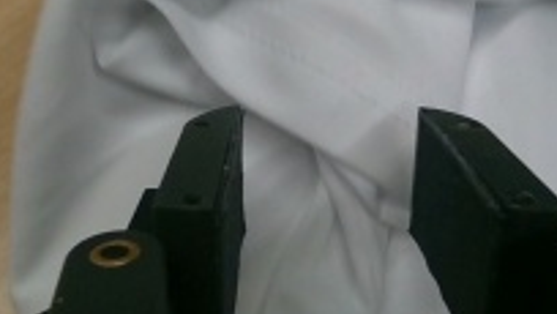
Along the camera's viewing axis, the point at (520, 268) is 72 millimeters out.
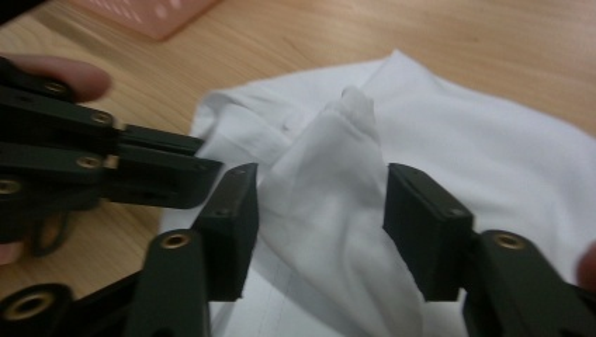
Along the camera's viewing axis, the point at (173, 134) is 124 millimeters out.
